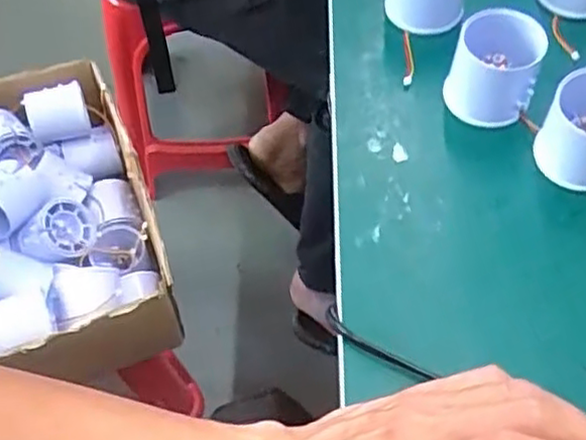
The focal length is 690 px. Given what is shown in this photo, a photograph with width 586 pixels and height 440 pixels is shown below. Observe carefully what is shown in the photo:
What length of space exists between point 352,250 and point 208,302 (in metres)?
0.85

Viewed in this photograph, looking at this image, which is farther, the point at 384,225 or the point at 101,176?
the point at 101,176

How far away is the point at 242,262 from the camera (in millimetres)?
1185

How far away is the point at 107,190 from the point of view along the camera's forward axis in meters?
0.68

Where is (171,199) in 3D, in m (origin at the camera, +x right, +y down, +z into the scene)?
(-0.213, -0.036, 1.219)

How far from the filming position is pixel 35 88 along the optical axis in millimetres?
672

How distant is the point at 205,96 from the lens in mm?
1139

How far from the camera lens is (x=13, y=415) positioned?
317mm

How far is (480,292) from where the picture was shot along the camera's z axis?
39.2cm

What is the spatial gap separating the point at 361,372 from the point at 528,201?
0.465 feet

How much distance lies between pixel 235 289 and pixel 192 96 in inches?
13.16

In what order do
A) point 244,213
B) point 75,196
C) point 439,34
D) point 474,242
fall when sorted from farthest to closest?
point 244,213, point 75,196, point 439,34, point 474,242

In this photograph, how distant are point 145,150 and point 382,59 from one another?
778 mm

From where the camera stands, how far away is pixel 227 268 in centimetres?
119.8

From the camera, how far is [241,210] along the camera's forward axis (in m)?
1.16

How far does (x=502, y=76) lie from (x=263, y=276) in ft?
2.52

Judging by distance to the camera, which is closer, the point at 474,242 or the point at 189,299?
the point at 474,242

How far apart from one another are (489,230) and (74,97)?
1.494 ft

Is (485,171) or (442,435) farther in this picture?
(485,171)

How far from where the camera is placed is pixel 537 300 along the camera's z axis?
15.15 inches

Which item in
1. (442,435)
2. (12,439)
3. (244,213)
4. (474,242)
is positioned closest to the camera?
(442,435)

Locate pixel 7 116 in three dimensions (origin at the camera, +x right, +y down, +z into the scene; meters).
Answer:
(-0.276, -0.100, 0.669)

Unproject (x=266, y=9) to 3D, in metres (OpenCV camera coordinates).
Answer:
(-0.031, -0.247, 0.810)
